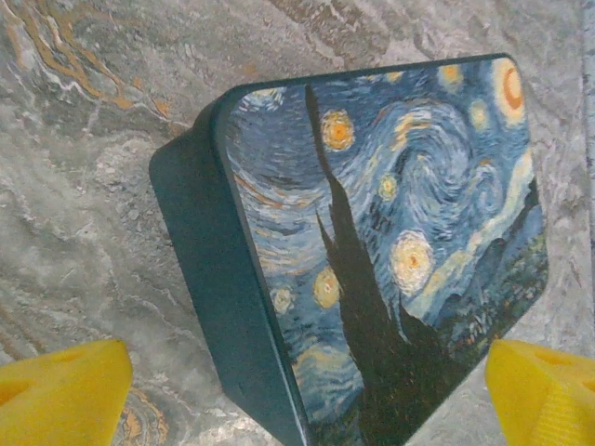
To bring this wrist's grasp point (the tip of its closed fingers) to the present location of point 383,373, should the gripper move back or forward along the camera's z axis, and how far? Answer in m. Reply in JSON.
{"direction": "forward", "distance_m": 0.029}

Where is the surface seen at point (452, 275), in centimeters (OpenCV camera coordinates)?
(6.0, 2.1, 14.6)

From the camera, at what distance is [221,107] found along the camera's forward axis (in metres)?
0.088

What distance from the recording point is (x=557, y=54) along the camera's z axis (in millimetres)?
403

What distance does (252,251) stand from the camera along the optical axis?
0.094 metres

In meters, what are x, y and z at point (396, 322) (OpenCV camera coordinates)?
(0.033, 0.034, 0.126)

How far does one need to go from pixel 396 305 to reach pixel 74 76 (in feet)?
0.473

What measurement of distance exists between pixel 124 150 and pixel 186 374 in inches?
3.87

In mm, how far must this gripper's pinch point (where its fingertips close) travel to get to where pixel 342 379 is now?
25

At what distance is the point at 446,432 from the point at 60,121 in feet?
1.016

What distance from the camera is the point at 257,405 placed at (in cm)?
12.8

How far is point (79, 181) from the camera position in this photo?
135mm

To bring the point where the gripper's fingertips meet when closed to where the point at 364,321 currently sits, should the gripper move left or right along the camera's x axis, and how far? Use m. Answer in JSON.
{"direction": "right", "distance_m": 0.019}

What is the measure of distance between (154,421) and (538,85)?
441 mm

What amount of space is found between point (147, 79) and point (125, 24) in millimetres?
22

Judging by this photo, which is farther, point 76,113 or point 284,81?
point 76,113

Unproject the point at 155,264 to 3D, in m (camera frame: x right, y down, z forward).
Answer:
(-0.061, 0.017, 0.151)

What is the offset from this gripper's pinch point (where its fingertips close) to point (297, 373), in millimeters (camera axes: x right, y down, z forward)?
(-2, 7, 9)

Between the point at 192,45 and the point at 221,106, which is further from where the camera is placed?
the point at 192,45

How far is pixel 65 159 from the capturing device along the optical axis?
13.2 centimetres

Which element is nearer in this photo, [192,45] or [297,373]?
[297,373]

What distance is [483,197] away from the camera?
0.526 feet

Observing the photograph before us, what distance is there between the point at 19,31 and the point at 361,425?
17.6 cm

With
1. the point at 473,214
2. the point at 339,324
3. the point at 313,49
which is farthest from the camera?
the point at 313,49

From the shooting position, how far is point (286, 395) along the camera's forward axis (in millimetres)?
102

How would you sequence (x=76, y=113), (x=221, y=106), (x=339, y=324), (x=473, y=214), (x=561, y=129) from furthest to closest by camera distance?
(x=561, y=129)
(x=473, y=214)
(x=76, y=113)
(x=339, y=324)
(x=221, y=106)

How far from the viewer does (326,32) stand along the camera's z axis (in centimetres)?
20.6
